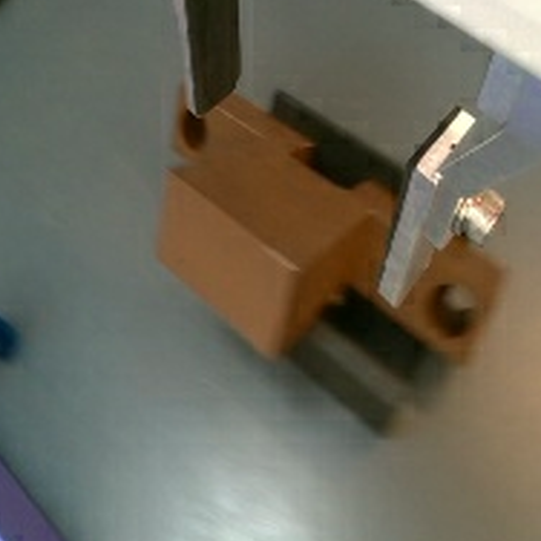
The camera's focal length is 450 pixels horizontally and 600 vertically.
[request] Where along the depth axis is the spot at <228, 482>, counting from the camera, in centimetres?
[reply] 21.9 cm.
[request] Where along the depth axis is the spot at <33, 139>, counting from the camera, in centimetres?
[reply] 31.3 cm.
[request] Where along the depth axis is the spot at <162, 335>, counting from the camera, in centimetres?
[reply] 25.0 cm.
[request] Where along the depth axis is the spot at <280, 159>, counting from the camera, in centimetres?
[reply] 21.2 cm.
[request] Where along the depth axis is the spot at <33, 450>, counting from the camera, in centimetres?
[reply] 23.6 cm.
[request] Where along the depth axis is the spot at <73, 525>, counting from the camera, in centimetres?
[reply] 22.0 cm.
